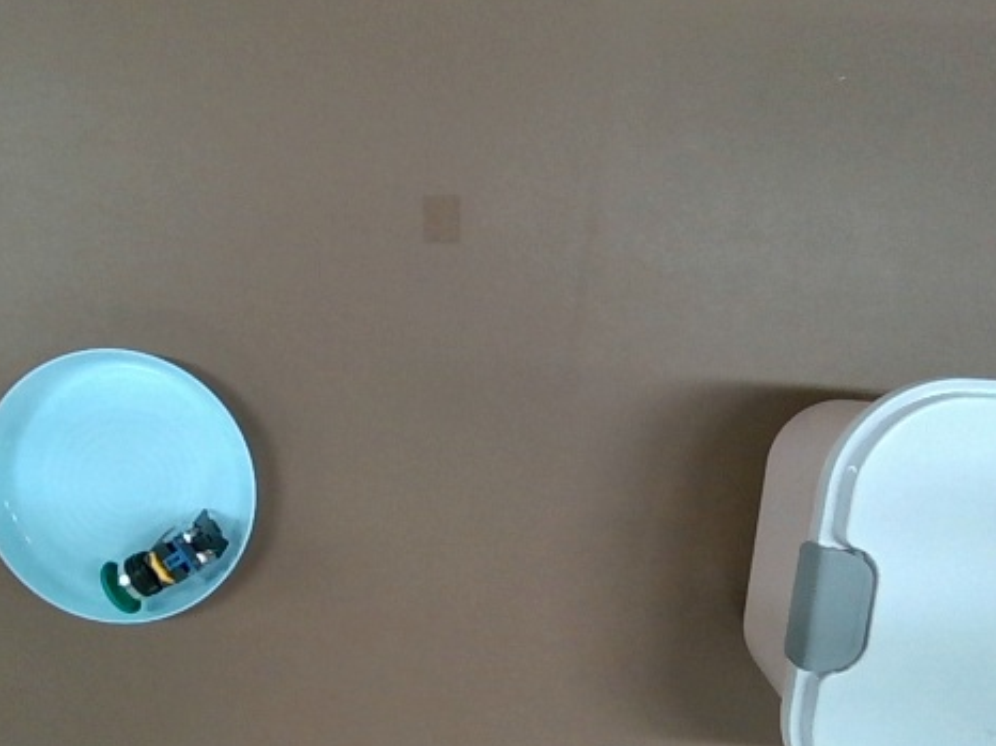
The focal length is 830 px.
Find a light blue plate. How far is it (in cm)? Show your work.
Position in the image: (110, 447)
Opposite edges: (16, 386), (217, 587)
Apparent size = √((217 - 16)² + (587 - 386)²) = 284 px
Real size ≈ 18.4 cm
Distance = focal length × real size / apparent size = 830 × 18.4 / 284 = 53.8 cm
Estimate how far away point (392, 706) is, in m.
0.583
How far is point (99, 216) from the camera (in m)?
0.530
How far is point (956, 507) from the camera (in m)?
0.405
